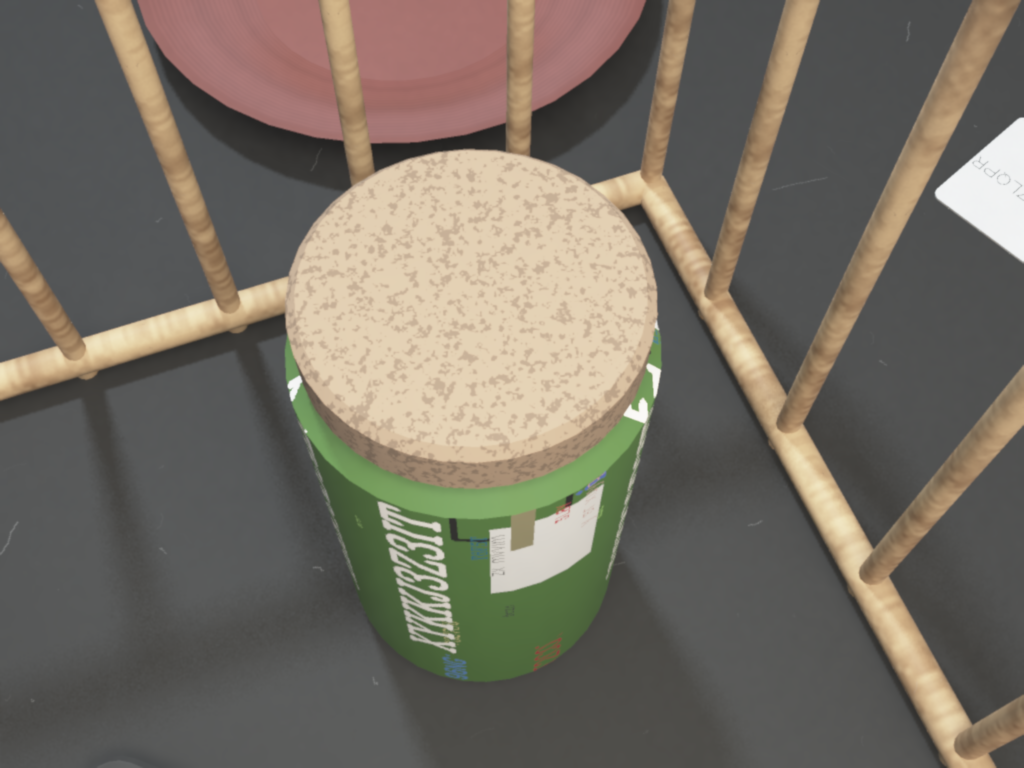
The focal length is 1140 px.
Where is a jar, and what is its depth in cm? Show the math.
Pixel: (475, 400)
Edge pixels: (296, 415), (650, 415)
Apparent size = 650 - 296 = 354 px
Actual size ≈ 6.7 cm
Depth = focal length · actual size / apparent size = 1140 · 6.7 / 354 = 21.6 cm
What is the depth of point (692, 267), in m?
0.369
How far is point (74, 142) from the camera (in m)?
0.407
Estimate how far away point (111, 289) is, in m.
0.377
